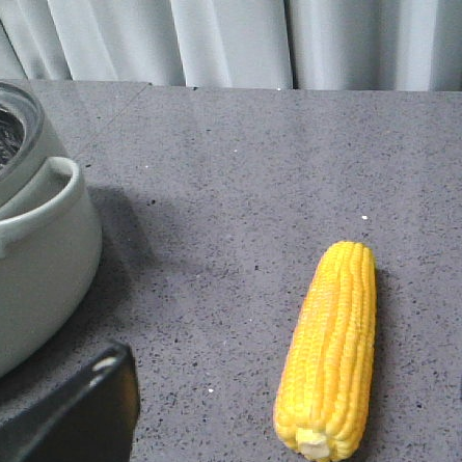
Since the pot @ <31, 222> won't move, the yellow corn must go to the left in the image to meet it.
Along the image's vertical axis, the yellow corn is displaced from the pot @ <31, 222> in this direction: down.
